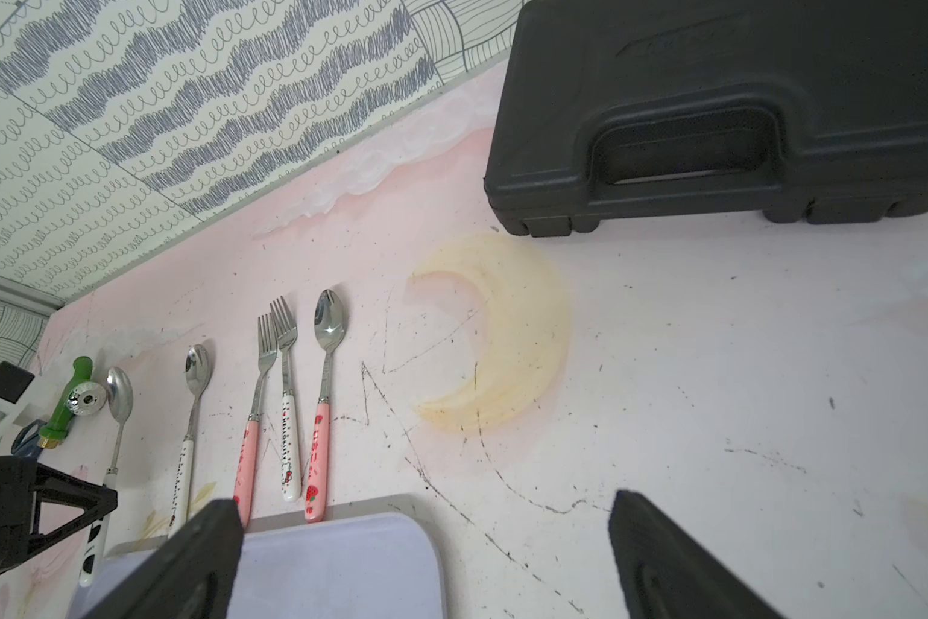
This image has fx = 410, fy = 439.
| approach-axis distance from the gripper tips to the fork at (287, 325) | 29.0 centimeters |
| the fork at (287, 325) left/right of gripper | left |
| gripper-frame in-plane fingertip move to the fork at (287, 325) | left 13.8 centimeters / down 12.8 centimeters |
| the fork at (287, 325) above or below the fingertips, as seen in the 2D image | above |
